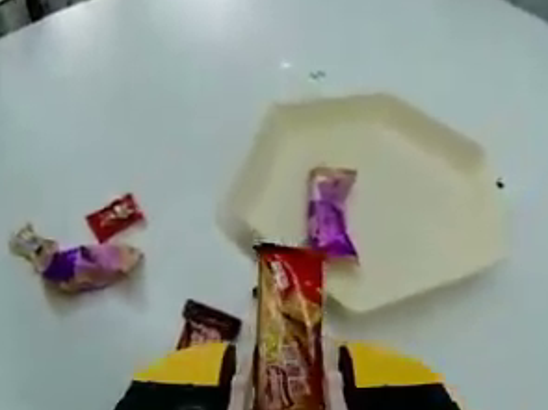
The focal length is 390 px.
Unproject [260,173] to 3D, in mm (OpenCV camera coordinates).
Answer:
(-10, -25, 312)

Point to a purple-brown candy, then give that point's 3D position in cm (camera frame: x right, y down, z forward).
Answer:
(80, 262), at (-13.0, 4.1, 24.1)

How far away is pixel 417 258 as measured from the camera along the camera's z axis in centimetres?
26.4

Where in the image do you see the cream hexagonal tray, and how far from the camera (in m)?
(433, 208), 0.295 m

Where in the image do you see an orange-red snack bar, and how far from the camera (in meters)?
(287, 334), 0.138 meters

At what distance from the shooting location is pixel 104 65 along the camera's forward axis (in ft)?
1.439

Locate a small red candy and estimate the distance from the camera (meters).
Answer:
(112, 216), 0.280 meters

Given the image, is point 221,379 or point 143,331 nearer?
point 221,379

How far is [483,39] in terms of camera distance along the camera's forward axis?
51.7 centimetres

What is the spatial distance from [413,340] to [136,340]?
176 mm

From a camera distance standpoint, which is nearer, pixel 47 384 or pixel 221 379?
pixel 221 379

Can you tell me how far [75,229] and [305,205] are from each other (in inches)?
7.20

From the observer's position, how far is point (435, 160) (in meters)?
0.325

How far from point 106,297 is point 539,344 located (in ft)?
1.000

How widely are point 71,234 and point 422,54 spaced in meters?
0.460

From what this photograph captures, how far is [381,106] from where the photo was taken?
1.135 ft

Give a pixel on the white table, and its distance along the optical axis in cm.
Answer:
(21, 114), 37.8 cm

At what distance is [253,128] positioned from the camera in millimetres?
361

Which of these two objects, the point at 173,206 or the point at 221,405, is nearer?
the point at 221,405

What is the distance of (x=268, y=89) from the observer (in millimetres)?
403

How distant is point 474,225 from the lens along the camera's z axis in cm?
27.3

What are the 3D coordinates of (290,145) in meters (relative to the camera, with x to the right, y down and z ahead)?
(0.014, -0.051, 0.336)
